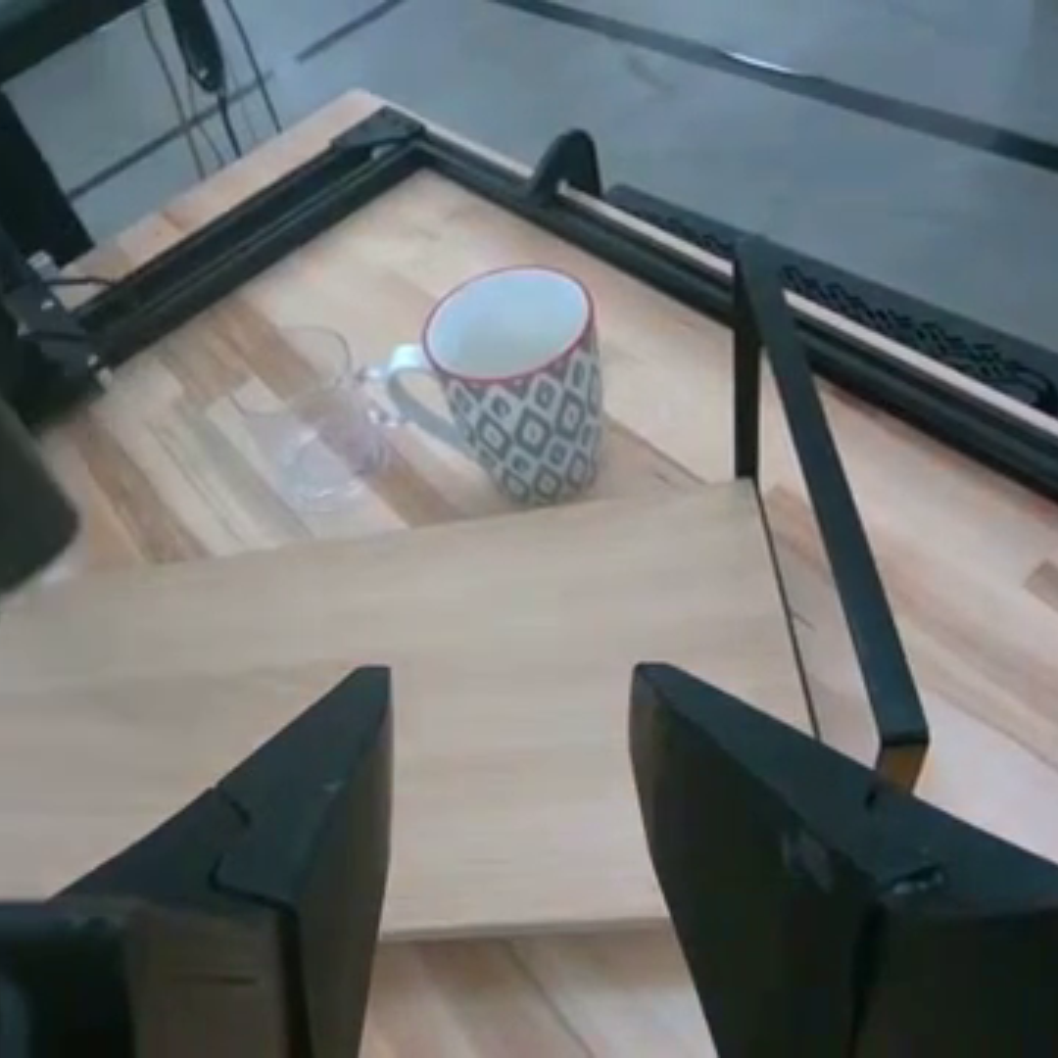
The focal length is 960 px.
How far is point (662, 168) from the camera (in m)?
2.223
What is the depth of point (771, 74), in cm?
233.2
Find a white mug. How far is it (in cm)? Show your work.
Location: (512, 348)
Opposite edges: (437, 307), (601, 432)
Apparent size = √((601 − 437)² + (432 − 307)²) = 206 px
Physical size ≈ 10.6 cm
Depth = focal length × physical size / apparent size = 960 × 10.6 / 206 = 49.4 cm
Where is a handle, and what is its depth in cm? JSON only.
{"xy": [421, 412], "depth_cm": 52.3}
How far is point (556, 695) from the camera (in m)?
0.404
